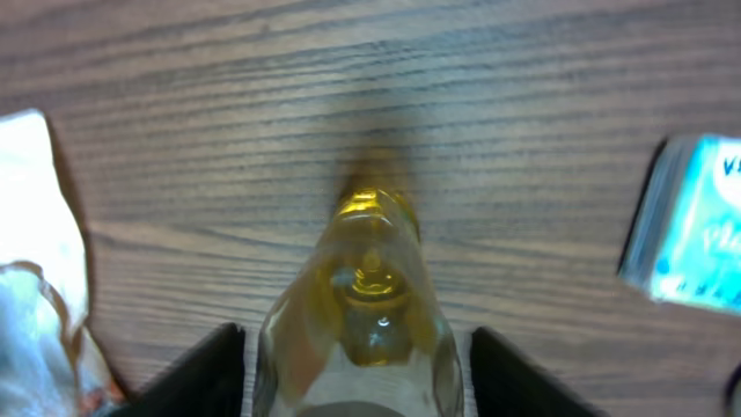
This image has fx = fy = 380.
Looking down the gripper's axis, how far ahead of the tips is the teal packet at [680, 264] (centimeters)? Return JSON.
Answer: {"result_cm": 6.9}
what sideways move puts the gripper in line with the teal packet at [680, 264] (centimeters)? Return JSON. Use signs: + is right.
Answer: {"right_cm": 13.9}
